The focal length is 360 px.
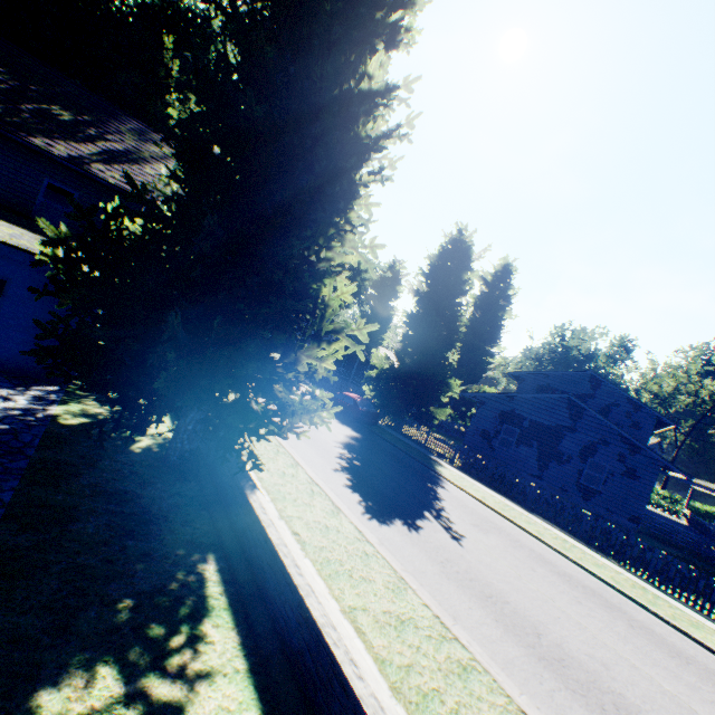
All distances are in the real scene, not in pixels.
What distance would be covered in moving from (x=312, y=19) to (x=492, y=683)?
43.3 ft

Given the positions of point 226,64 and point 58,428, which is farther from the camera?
point 58,428

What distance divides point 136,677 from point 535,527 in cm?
1507

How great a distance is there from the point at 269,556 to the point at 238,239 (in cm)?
623

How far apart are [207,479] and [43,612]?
13.8ft

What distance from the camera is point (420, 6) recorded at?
26.5ft

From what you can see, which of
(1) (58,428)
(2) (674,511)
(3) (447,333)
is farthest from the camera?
(2) (674,511)

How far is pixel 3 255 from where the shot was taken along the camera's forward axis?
9.62 metres

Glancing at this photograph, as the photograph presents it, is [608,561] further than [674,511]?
No

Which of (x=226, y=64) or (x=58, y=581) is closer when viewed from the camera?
(x=58, y=581)

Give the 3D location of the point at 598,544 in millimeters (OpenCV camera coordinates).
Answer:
(10123, 7868, 15031)

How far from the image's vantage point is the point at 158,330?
6871mm

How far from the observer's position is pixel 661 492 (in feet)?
164

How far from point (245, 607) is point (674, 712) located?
26.2 ft

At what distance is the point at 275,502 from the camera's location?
8.35 m

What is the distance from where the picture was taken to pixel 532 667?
6.21 meters

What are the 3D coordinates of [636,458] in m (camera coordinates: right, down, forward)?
(15.53, 5.63, 19.92)

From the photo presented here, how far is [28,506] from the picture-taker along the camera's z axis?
5.45 m

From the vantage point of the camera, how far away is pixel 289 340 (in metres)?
7.69

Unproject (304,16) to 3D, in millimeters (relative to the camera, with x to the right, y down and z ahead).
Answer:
(-994, -6392, 6695)

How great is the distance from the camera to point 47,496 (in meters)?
5.82

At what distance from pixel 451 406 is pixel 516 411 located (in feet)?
87.3

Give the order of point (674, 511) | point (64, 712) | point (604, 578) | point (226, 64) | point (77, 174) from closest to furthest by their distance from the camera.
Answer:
point (64, 712) < point (226, 64) < point (604, 578) < point (77, 174) < point (674, 511)
